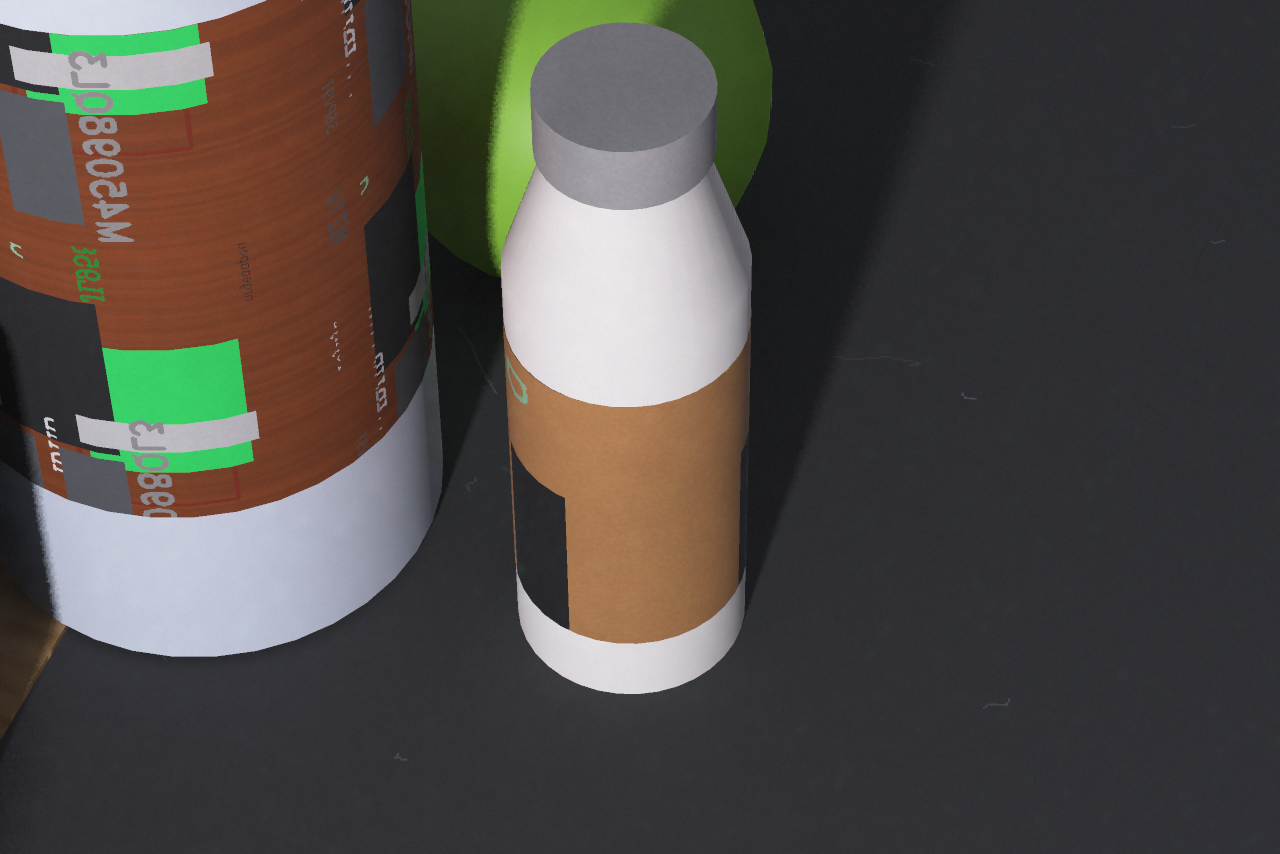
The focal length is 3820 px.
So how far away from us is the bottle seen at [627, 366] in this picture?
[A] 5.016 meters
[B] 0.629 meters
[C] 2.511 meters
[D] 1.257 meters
B
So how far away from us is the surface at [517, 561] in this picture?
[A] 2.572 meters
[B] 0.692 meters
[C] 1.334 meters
B
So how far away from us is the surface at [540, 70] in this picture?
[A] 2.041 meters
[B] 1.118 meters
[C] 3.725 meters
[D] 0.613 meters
D
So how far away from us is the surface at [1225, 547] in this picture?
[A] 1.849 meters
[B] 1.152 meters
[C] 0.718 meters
C
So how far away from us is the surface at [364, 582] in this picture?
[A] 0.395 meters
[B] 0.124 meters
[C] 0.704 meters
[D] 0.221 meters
C
